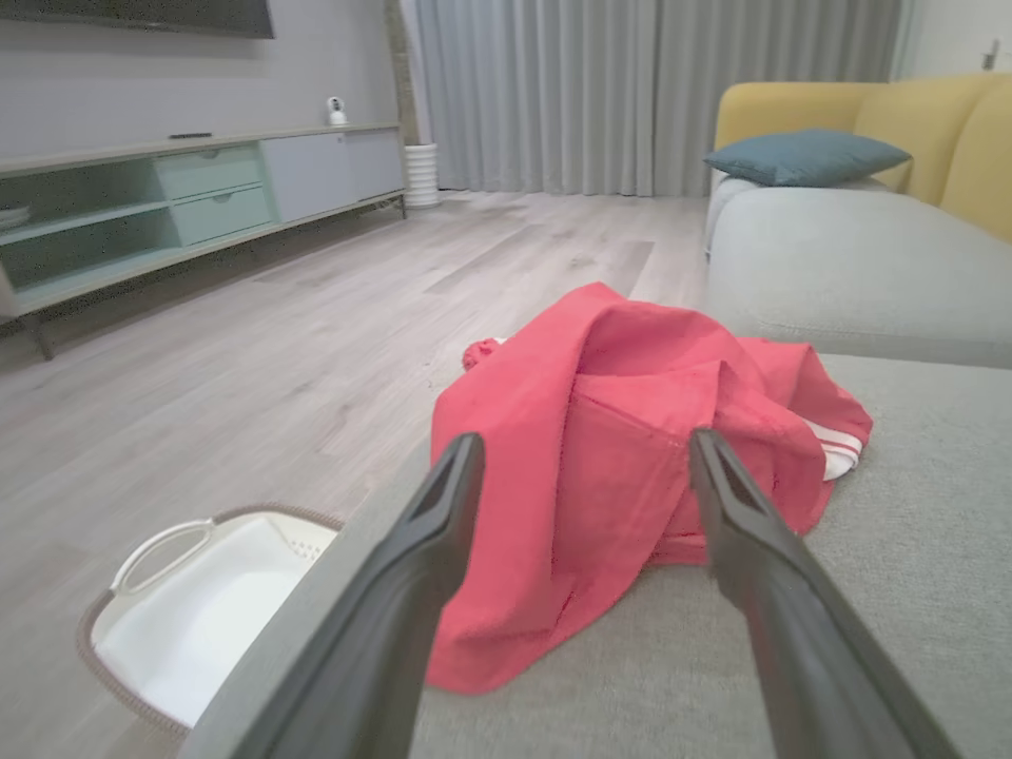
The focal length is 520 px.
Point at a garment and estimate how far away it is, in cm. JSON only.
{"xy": [585, 399], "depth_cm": 22.9}
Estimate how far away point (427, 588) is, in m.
0.07
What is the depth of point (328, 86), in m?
2.73
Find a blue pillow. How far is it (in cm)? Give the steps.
Position in the image: (815, 156)
Endpoints: (705, 158), (909, 158)
Span in pixels = 909 - 705 = 204 px
Physical span ~ 64.4 cm
Depth = focal length * physical span / span in pixels = 520 * 64.4 / 204 = 164.2 cm
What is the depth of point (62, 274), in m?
1.50
